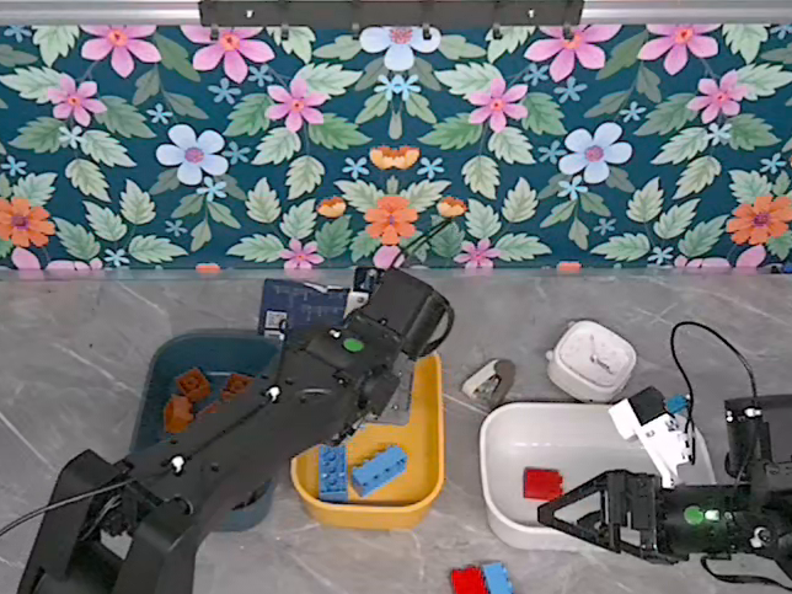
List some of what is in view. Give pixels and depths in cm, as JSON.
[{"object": "white round device", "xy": [590, 362], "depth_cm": 108.8}, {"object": "small grey clip", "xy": [490, 383], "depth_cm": 108.7}]
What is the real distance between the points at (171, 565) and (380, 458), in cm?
51.6
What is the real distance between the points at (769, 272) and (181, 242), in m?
0.82
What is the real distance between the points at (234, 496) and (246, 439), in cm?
3.7
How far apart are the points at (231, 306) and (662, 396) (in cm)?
59.2
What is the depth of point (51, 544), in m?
0.55
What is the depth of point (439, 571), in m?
0.95
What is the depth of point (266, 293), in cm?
117.7
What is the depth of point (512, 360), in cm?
110.8
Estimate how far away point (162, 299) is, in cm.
119.9
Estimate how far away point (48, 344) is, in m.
1.16
